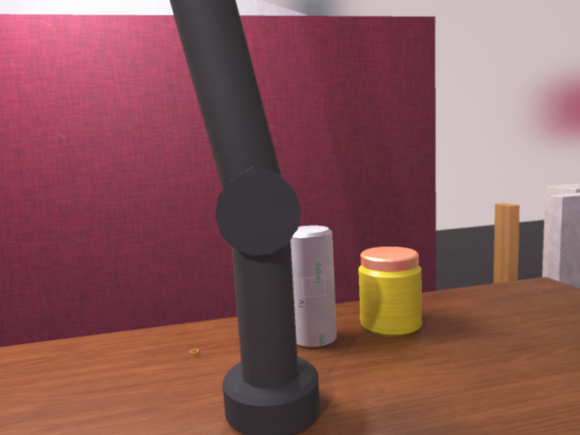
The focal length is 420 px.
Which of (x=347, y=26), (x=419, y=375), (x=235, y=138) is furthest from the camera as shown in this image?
(x=347, y=26)

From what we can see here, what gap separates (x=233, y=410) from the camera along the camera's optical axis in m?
0.333

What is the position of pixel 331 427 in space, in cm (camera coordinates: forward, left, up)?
(33.9, -3.3, -17.0)

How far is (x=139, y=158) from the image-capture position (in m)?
0.863

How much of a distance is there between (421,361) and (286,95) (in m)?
0.641

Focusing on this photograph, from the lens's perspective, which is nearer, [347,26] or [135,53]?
[135,53]

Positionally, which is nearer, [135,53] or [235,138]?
[235,138]

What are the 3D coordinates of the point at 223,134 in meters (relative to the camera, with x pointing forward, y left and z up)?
(0.307, 0.049, 0.061)

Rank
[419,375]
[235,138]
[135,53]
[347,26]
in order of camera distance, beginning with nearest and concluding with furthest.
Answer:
[235,138], [419,375], [135,53], [347,26]

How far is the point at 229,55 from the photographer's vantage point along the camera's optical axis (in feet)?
0.981

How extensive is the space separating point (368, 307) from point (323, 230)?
11.3 centimetres

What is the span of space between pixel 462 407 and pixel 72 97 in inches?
33.05

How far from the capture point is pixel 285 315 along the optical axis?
1.097 ft

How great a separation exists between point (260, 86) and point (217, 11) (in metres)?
0.612

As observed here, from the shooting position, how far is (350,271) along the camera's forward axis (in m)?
0.990

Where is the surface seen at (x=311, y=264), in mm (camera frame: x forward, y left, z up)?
(456, -24, -51)

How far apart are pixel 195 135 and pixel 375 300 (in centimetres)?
55.9

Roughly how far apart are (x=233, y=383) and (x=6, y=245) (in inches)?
28.25

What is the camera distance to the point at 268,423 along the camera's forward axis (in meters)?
0.322

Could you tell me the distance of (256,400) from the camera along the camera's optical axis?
0.324m

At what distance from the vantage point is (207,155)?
0.890 m

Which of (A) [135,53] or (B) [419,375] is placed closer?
(B) [419,375]

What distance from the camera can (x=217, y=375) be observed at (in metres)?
0.430
